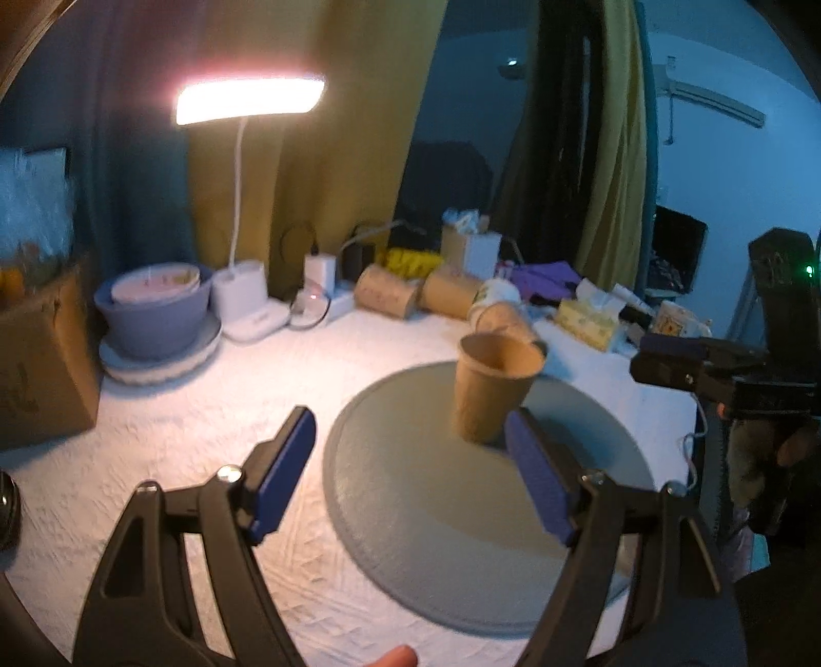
Q: Select false or true: the brown paper cup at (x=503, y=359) is to the left of the desk lamp.
[1] false
[2] true
A: 1
Q: Suppose the brown paper cup and the desk lamp switched positions. On which side of the desk lamp would the brown paper cup then be, left or right?
[1] left
[2] right
A: 1
